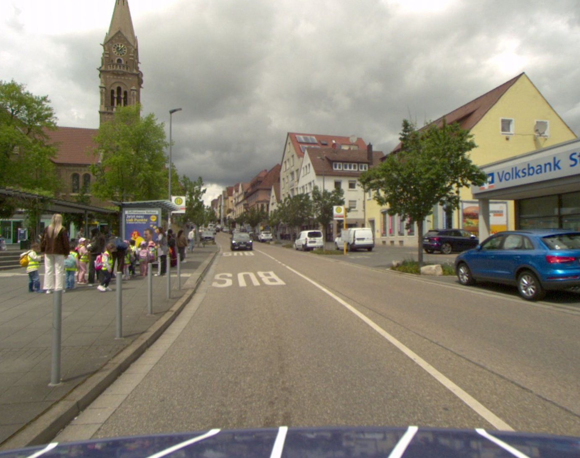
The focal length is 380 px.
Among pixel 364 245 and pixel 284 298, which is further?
pixel 364 245

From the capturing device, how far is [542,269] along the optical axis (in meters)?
8.36

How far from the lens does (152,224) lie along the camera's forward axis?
1385cm

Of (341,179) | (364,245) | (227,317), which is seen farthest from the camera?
(341,179)

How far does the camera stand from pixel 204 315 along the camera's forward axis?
26.4 feet

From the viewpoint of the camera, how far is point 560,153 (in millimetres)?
14261

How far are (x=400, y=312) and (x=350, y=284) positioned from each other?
436 cm

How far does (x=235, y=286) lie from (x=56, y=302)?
17.0ft

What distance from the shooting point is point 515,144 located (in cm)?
2846

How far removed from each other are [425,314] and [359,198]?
4364 cm

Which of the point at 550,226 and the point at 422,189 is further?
the point at 550,226

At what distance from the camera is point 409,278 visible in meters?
14.4

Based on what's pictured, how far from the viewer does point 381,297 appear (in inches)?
395

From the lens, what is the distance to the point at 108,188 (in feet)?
149

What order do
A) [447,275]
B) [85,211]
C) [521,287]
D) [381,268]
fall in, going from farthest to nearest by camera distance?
[85,211] → [381,268] → [447,275] → [521,287]

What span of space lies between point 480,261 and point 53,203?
19709mm

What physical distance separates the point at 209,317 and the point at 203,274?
21.7 feet

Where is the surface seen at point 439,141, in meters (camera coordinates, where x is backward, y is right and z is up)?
(-13.69, 5.28, 3.08)

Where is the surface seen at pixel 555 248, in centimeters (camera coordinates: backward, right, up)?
(-986, 675, -50)

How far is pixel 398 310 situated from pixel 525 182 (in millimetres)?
10803

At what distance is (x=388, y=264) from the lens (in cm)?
1957

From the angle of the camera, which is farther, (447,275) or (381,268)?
(381,268)

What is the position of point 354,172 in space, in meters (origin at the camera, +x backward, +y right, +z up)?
(-51.01, 8.48, 7.50)
